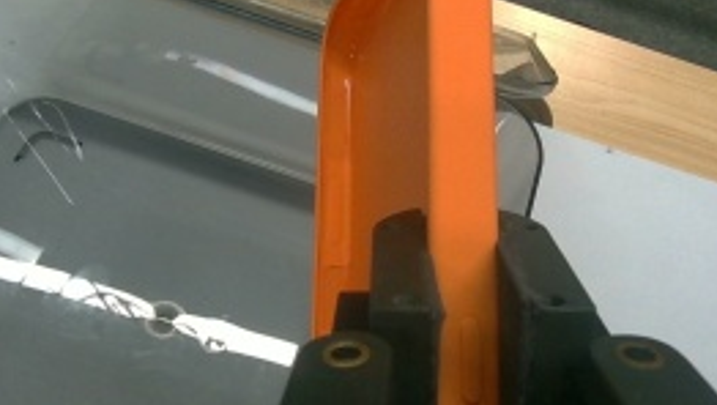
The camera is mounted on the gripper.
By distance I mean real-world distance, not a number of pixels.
Going straight from point (595, 370) to point (53, 272) covers 24.5 centimeters.
Measured in 3D, the distance from point (160, 39) to point (524, 80) is 19.4 centimeters.
The actual distance between point (649, 321) and point (461, 403) is close to 21.8 centimeters.
From the viewpoint of this photo, point (649, 321) is 26.5 centimeters away.
From where the picture was taken, point (409, 285) is about 8.0 centimeters away.
Comparing how far point (160, 39) and point (53, 272) are from the camera, the farther is point (160, 39).
From the lens, point (595, 370) is about 6.5 centimeters away.
The picture puts point (524, 80) at a depth of 21.1 centimeters.
